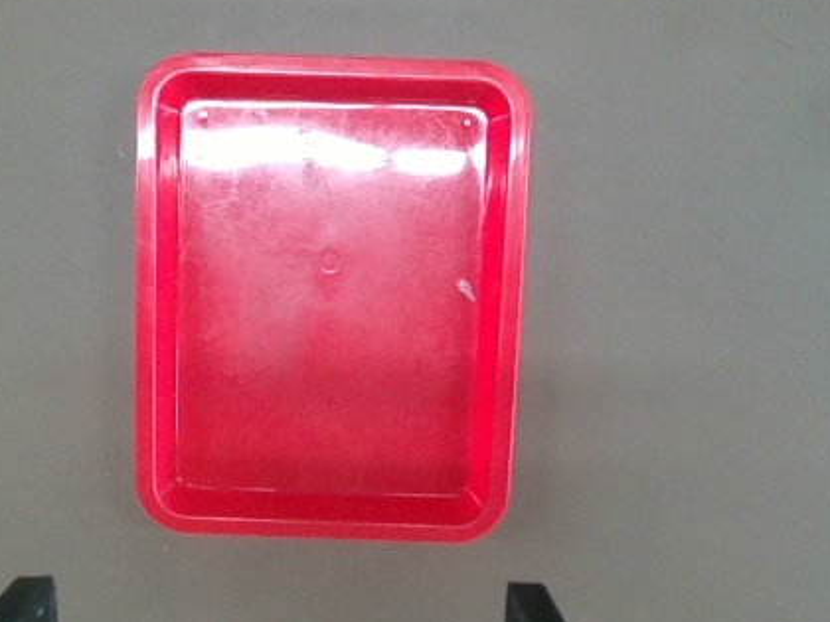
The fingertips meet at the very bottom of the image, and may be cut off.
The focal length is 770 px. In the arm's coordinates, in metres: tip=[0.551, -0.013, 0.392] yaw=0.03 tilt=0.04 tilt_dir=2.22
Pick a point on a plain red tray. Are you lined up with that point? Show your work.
Plain red tray: at (331, 204)
Spot straight below the gripper: (332, 357)
Error right in the image ~ 0.001 m
Error up in the image ~ 0.111 m
Image right, in the arm's axes = (cos(yaw), sin(yaw)) = (cos(0.03), sin(0.03)) = (1.000, 0.030)
Image up, in the arm's axes = (-sin(yaw), cos(yaw)) = (-0.030, 1.000)
Move = error right * image right + error up * image up = 0.001 * (1.000, 0.030) + 0.111 * (-0.030, 1.000) = (-0.002, 0.111) m
New position = tip + move = (0.551, -0.013) + (-0.002, 0.111) = (0.549, 0.098) m
Length of the move = sqrt((-0.002)**2 + 0.111**2) = 0.111 m
Lined up (within 0.02 m)? 0.111 >= 0.02, so no
